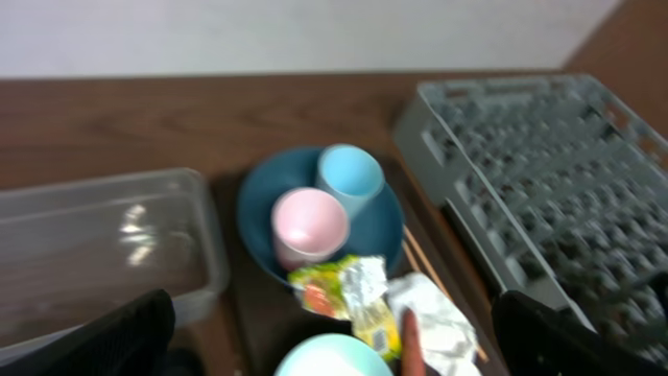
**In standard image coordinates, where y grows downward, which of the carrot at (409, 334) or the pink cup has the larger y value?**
The carrot.

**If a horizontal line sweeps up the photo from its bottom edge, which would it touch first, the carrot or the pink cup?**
The carrot.

